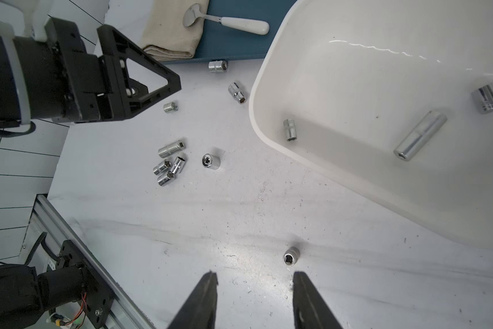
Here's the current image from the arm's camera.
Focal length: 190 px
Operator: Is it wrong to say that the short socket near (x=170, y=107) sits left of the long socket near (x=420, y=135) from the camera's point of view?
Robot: No.
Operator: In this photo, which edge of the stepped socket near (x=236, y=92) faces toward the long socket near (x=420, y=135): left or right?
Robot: Right.
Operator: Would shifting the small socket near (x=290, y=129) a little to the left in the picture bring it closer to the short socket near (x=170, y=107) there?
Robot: Yes.
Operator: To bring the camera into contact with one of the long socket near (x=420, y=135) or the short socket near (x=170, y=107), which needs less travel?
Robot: The long socket.
